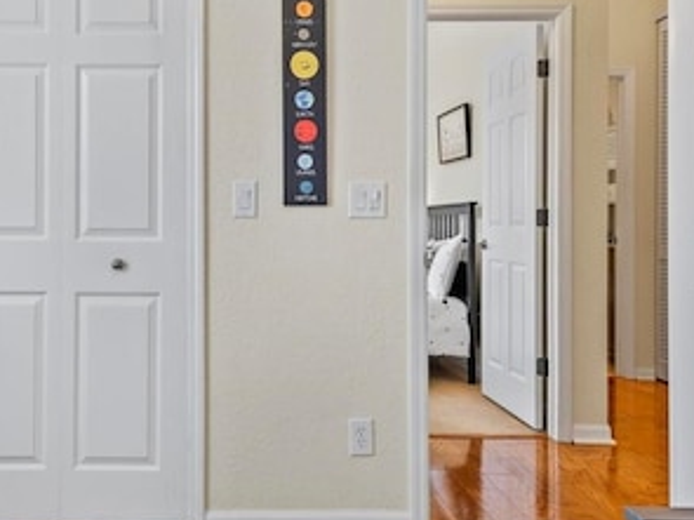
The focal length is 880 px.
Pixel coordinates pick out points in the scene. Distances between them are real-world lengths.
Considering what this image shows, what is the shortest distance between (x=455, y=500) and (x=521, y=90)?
2155 millimetres

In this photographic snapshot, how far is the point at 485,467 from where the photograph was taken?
3.78m

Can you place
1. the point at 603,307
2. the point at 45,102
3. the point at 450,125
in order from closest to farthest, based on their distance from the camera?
the point at 45,102, the point at 603,307, the point at 450,125

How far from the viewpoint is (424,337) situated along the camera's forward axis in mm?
2939

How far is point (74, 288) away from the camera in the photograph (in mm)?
2776

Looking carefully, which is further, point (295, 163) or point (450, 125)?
point (450, 125)

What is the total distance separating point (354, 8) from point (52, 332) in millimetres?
1442

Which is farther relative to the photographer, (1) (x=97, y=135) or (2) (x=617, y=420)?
(2) (x=617, y=420)

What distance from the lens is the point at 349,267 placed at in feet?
9.47

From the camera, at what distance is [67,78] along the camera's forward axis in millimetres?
2736

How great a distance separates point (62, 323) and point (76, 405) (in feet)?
0.90

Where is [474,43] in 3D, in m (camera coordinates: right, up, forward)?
(0.73, 1.27, 5.25)

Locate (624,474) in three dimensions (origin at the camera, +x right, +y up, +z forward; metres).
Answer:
(1.09, -0.86, 3.78)

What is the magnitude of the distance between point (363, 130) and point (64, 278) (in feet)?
3.57

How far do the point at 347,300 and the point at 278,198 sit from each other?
396 millimetres

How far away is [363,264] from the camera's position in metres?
2.89

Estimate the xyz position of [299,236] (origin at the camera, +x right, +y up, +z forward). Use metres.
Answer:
(-0.16, 0.08, 2.86)

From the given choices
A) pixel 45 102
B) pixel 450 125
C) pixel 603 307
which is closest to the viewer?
pixel 45 102

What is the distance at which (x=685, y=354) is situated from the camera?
298 centimetres

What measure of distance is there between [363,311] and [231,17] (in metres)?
1.05

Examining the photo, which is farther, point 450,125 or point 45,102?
point 450,125

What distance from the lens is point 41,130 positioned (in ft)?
8.98

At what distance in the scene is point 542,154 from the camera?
4.34 meters
